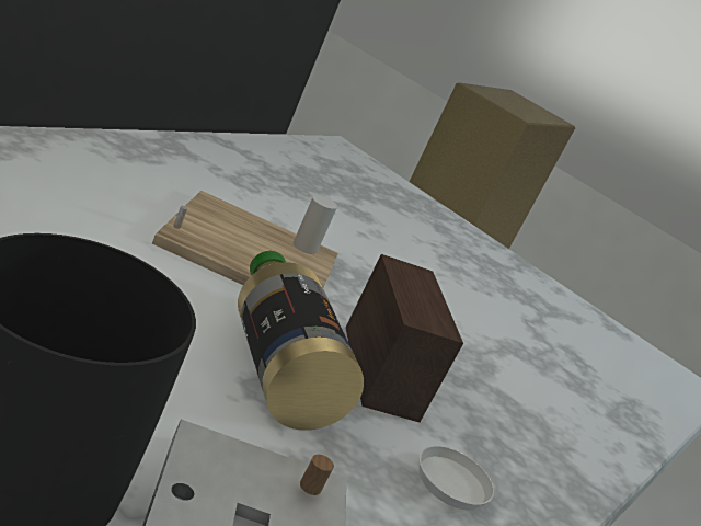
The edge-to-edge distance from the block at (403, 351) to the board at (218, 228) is 30 millimeters.
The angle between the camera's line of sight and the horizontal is 23 degrees.
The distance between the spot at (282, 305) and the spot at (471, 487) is 181 millimeters.
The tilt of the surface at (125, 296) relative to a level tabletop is 90 degrees.
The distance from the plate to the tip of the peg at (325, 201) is 50 millimeters.
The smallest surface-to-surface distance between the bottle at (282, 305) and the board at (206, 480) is 43 millimeters.
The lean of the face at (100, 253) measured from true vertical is 0 degrees.
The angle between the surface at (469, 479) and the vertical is 89 degrees.
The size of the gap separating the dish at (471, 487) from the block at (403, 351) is 36 millimeters.
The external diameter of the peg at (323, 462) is 14 millimeters.
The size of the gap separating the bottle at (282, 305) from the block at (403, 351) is 29 millimeters.
